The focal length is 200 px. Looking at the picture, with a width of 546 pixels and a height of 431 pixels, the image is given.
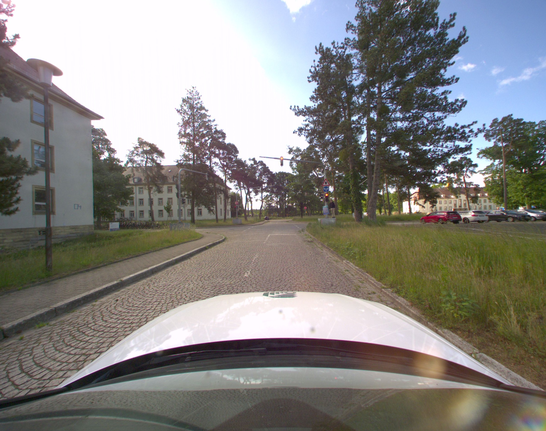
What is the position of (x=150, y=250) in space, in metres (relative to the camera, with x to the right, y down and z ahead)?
(-5.50, 1.58, 8.89)

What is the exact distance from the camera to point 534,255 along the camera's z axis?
3.96m

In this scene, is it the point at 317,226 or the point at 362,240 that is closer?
the point at 362,240

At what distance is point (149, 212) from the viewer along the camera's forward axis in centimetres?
6119

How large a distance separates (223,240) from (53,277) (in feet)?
30.2

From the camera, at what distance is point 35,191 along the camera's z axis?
51.7 feet

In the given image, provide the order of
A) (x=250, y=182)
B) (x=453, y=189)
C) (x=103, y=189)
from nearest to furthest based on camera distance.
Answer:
(x=103, y=189) < (x=250, y=182) < (x=453, y=189)

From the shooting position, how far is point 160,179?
51.4 metres

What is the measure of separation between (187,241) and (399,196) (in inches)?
2812

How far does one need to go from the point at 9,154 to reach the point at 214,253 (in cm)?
778

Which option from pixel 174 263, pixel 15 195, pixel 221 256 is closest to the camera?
pixel 174 263

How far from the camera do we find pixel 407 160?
1338cm

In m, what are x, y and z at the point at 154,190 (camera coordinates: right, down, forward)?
(-30.97, -5.97, 51.53)

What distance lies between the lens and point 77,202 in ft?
62.5

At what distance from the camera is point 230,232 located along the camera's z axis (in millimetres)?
21425

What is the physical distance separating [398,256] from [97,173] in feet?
142

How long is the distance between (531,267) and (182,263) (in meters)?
9.03

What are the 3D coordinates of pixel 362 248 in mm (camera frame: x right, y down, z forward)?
(2931, 1148, 6975)

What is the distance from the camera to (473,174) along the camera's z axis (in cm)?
7450

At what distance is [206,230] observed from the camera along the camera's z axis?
84.1ft

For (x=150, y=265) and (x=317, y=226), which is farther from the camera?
(x=317, y=226)

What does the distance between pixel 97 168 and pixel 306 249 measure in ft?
128

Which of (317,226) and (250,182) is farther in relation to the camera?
(250,182)
